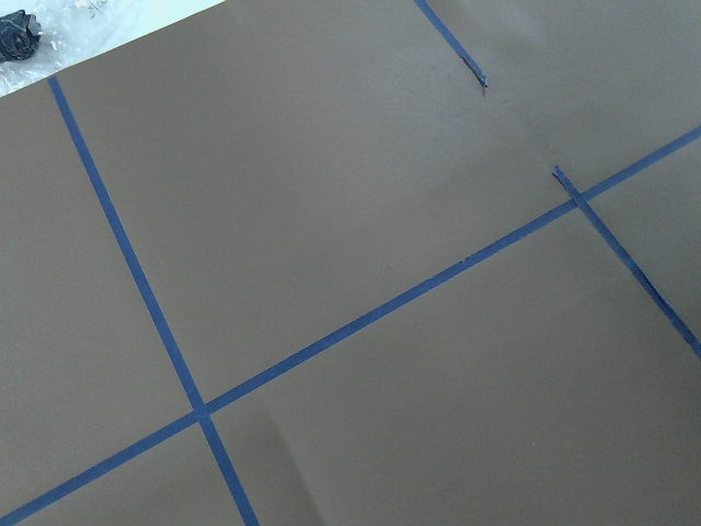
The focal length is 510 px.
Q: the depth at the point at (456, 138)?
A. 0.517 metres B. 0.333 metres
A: A
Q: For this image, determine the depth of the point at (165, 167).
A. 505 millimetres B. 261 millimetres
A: A
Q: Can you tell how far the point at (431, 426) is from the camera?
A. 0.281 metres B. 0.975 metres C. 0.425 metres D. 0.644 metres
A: C
